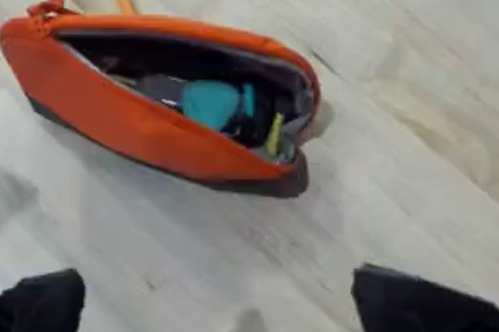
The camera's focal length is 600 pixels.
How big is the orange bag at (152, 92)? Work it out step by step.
True size ~ 22.2 cm
Opposite edges: (8, 62), (308, 126)
Size in pixels = sqrt((308 - 8)**2 + (126 - 62)**2) = 307 px
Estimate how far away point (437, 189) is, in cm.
41.6
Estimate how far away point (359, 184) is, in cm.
42.7
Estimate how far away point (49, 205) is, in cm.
47.4
